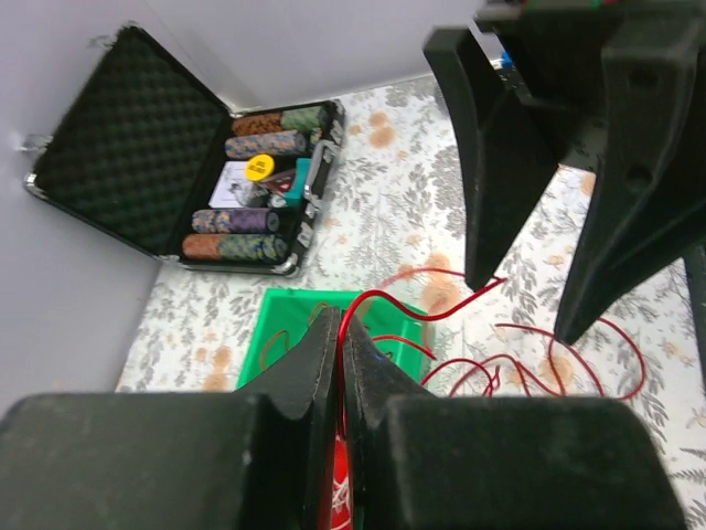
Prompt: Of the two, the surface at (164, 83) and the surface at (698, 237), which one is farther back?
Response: The surface at (164, 83)

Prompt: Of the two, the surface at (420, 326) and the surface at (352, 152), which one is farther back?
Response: The surface at (352, 152)

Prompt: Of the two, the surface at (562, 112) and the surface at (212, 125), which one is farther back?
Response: The surface at (212, 125)

